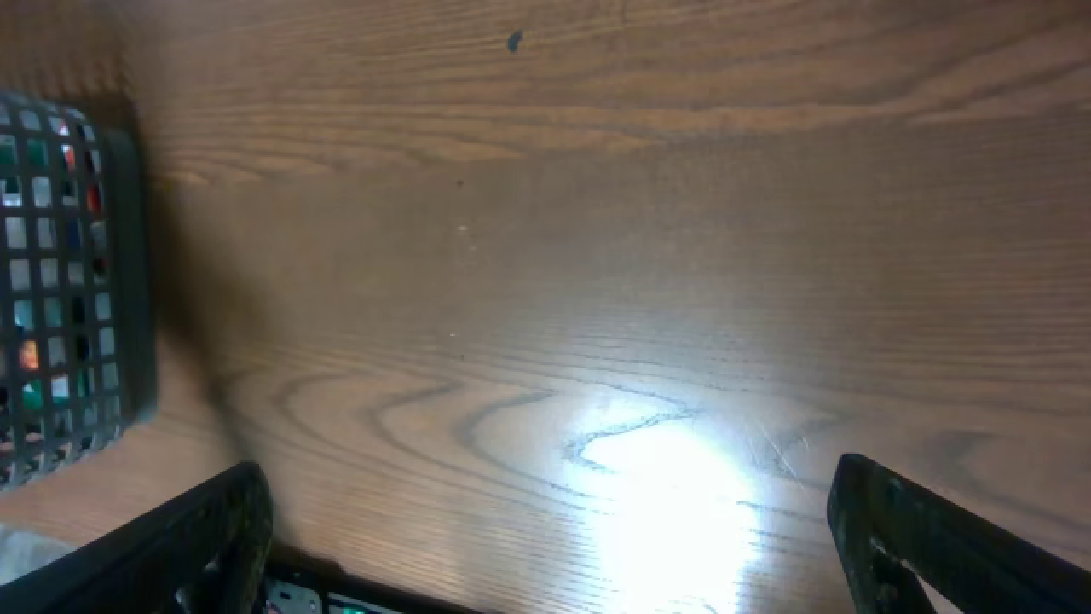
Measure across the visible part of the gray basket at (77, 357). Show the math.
Actual size: about 34.6 cm
Edge pixels: (77, 111), (77, 459)
Apparent size = 459 - 111 = 348 px
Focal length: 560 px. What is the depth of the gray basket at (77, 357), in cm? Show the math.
Distance = focal length * actual size / apparent size = 560 * 34.6 / 348 = 55.7 cm
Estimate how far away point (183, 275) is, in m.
0.576
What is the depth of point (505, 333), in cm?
43.7
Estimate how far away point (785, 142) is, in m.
0.345
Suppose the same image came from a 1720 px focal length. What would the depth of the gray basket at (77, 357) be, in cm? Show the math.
Distance = focal length * actual size / apparent size = 1720 * 34.6 / 348 = 171.0 cm
